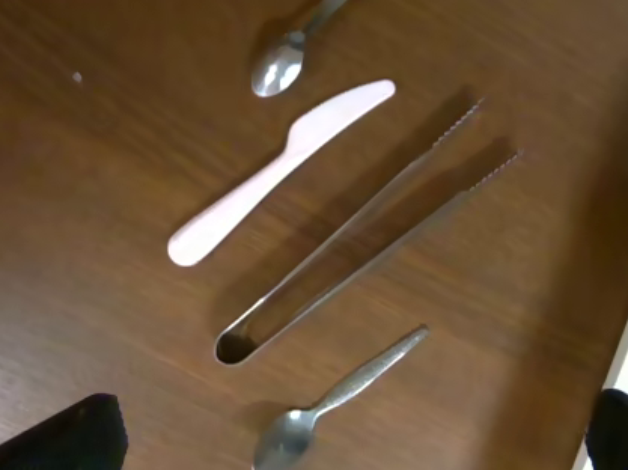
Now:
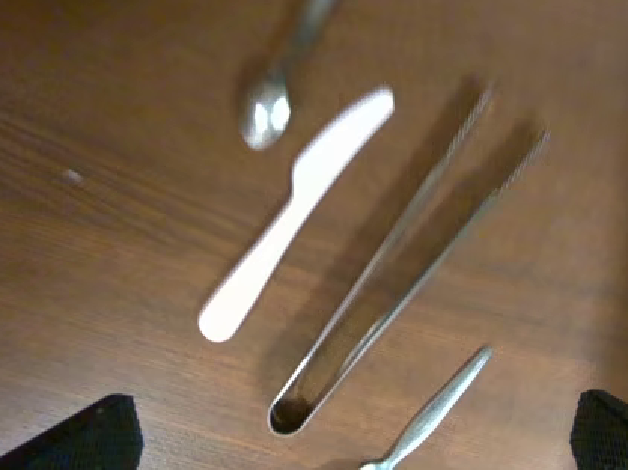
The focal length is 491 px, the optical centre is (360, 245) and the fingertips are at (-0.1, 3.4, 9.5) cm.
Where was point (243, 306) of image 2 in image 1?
[213, 239]
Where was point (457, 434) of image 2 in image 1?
[381, 399]
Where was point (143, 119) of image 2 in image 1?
[159, 43]
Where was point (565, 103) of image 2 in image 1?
[537, 133]
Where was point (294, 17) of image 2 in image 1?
out of view
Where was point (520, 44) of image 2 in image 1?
[513, 73]
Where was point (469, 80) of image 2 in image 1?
[464, 91]
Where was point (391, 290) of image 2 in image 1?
[352, 257]
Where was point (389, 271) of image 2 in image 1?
[355, 239]
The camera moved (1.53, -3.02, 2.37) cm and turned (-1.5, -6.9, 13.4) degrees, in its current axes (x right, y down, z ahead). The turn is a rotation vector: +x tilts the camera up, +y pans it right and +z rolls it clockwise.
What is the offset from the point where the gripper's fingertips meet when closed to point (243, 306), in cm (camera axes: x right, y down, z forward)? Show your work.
Match in image 1: (213, 239)
Lens distortion: small
With the camera's turn undone = (213, 239) rotated by (1.5, 6.9, -13.4) degrees = (276, 253)
Parallax in y = 253 − 306 = -53 px
Pixels from centre = 253 − 245 = 8 px
Depth = (focal length × move down − pixels from centre × move ahead) ÷ parallax = (491 × (-3.02) − 8 × 2.37) ÷ (-53) = (-1482.82 − 18.96) ÷ (-53) = -1501.78 ÷ (-53) = 28.3 cm
Right of the camera = (x − centre x) × depth ÷ focal length = (243 − 360) × 28.3 ÷ 491 = -6.7 cm
Down from the camera = (y − centre y) × depth ÷ focal length = (306 − 245) × 28.3 ÷ 491 = 3.5 cm
Offset = (right, down, depth) − fingertips = (-6.7, 3.5, 28.3) − (-0.1, 3.4, 9.5) = (-6.6, 0.1, 18.8) cm
Would the fingertips close on that exact spot? no
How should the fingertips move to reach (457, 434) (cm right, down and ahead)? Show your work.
Match in image 1: (381, 399)
Lens distortion: small
With the camera's turn undone = (381, 399) rotated by (1.5, 6.9, -13.4) degrees = (474, 372)
Parallax in y = 372 − 434 = -62 px
Pixels from centre = 372 − 245 = 127 px
Depth = (focal length × move down − pixels from centre × move ahead) ÷ parallax = (491 × (-3.02) − 127 × 2.37) ÷ (-62) = (-1482.82 − 300.99) ÷ (-62) = -1783.81 ÷ (-62) = 28.8 cm
Right of the camera = (x − centre x) × depth ÷ focal length = (457 − 360) × 28.8 ÷ 491 = 5.7 cm
Down from the camera = (y − centre y) × depth ÷ focal length = (434 − 245) × 28.8 ÷ 491 = 11.1 cm
Offset = (right, down, depth) − fingertips = (5.7, 11.1, 28.8) − (-0.1, 3.4, 9.5) = (5.8, 7.7, 19.3) cm
Would the fingertips close on that exact spot? no
